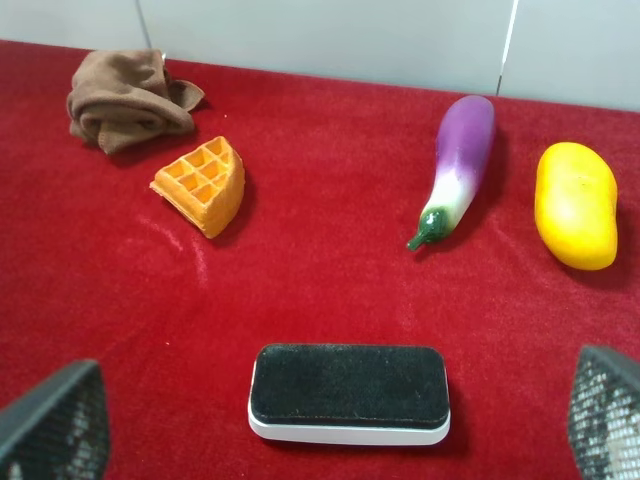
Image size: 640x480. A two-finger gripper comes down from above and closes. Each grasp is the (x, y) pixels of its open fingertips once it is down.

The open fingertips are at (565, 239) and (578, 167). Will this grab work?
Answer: No

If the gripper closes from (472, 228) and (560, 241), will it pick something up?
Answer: No

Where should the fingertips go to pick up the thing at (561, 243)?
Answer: [[521, 202], [625, 217]]

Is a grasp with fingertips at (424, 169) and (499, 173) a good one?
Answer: Yes

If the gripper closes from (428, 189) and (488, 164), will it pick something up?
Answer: No

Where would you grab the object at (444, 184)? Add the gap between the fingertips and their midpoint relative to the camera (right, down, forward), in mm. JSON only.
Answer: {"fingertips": [[421, 168], [497, 180]], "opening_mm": 67, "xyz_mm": [122, -59, 544]}

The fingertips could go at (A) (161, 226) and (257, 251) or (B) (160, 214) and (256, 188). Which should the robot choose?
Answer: B

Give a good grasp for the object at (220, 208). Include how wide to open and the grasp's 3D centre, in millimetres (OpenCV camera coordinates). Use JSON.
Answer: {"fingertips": [[167, 217], [253, 173]], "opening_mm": 90, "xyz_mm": [-99, -41, 549]}

